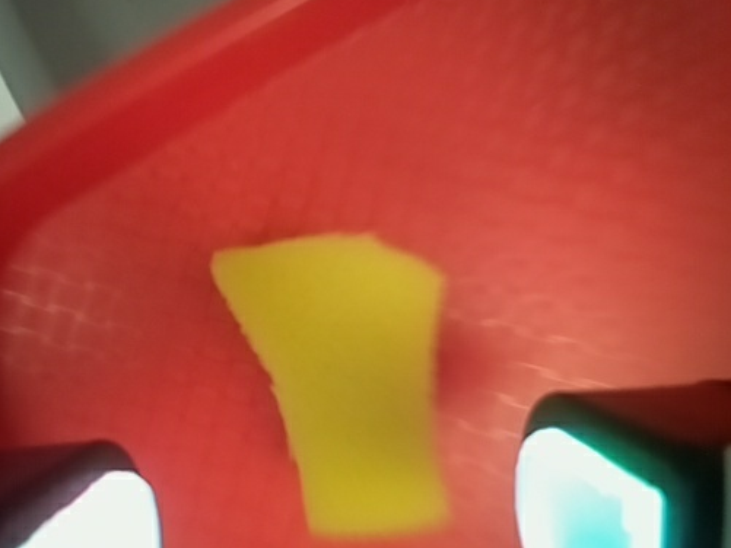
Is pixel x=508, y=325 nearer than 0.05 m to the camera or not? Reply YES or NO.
NO
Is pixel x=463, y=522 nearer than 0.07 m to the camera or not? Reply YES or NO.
NO
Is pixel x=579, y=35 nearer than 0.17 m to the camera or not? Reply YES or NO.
YES
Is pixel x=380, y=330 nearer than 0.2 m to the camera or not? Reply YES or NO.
YES
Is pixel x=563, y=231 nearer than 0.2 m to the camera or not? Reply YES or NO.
YES
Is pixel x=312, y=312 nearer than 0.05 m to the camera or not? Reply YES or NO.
NO
